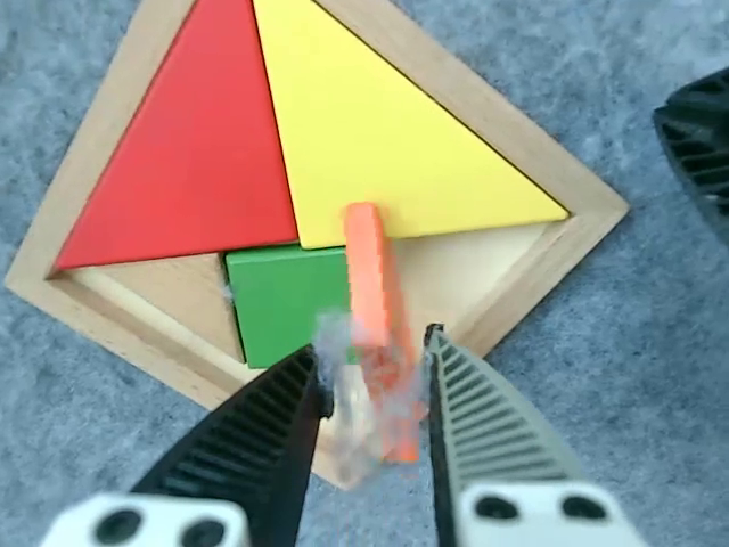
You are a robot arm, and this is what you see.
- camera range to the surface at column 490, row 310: 139 mm
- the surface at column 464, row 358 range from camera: 113 mm
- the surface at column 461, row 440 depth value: 91 mm
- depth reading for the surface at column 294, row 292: 139 mm
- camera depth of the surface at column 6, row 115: 134 mm
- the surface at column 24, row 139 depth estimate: 136 mm
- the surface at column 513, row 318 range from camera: 140 mm
